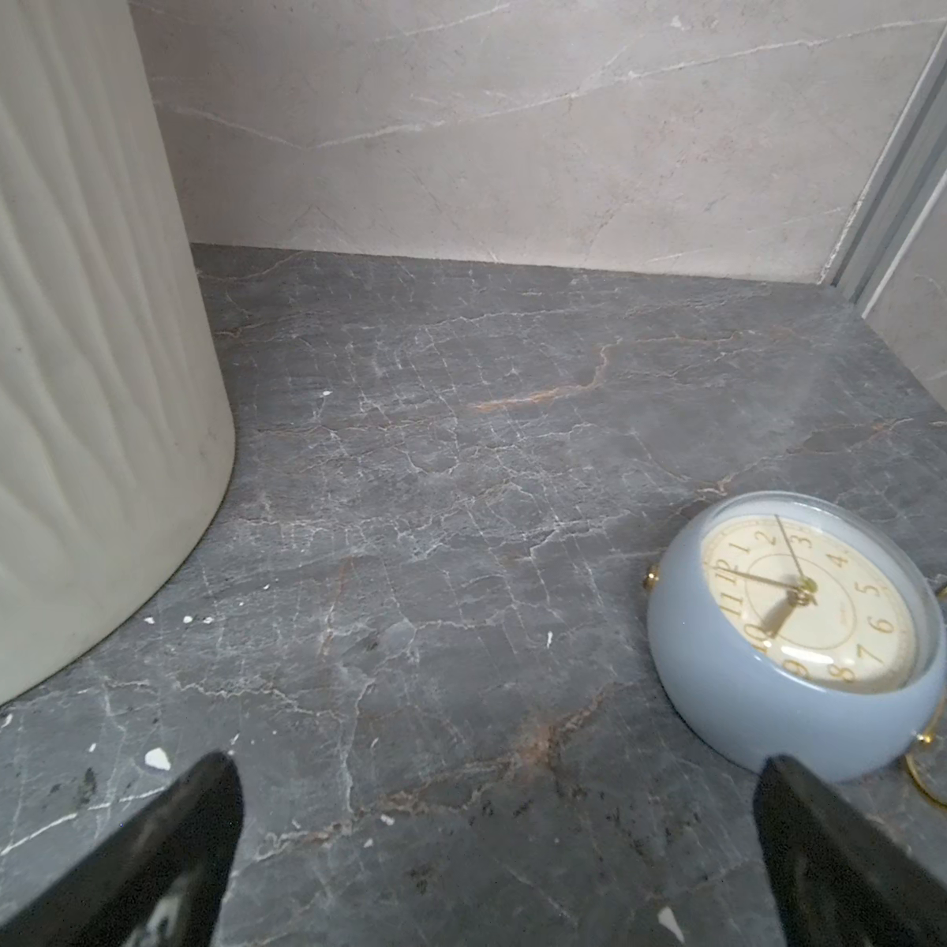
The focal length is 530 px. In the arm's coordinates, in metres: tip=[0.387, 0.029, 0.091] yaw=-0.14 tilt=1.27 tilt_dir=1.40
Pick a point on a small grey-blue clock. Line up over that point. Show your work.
Small grey-blue clock: at (795, 626)
Going straight down, the gripper lands at: (473, 883)
Error right in the image ≈ 0.093 m
Error up in the image ≈ 0.050 m
Image right, in the arm's axes = (cos(yaw), sin(yaw)) = (cos(-0.14), sin(-0.14)) = (0.990, -0.140)
Image up, in the arm's axes = (-sin(yaw), cos(yaw)) = (0.140, 0.990)
Move = error right * image right + error up * image up = 0.093 * (0.990, -0.140) + 0.050 * (0.140, 0.990) = (0.099, 0.036) m
Target = tip + move = (0.387, 0.029) + (0.099, 0.036) = (0.486, 0.065) m
Distance to move = sqrt(0.099^2 + 0.036^2) = 0.105 m
Lined up to begin with (within 0.02 m)? 0.105 >= 0.02, so no
